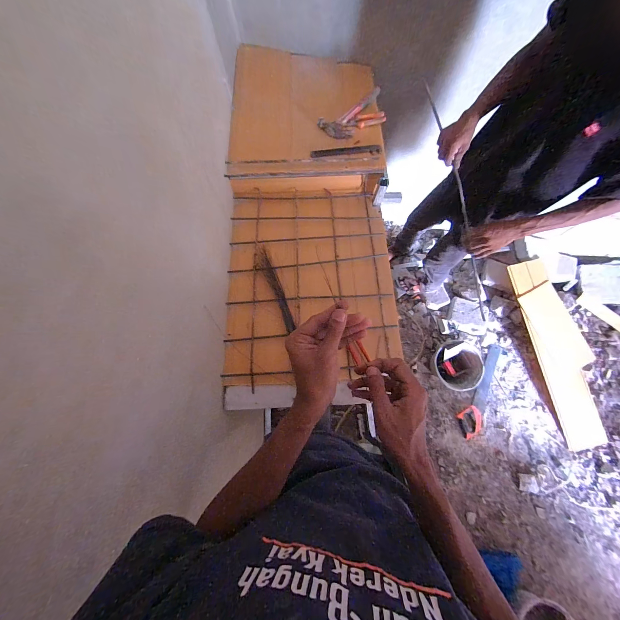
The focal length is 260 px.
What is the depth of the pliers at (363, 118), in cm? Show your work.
Edge pixels: (346, 125), (385, 116)
Physical size across the view ≈ 14.7 cm
Size in pixels = √((385 − 346)² + (125 − 116)²) = 40 px
Depth = focal length × physical size ÷ size in pixels = 260 × 14.7 ÷ 40 = 95.5 cm
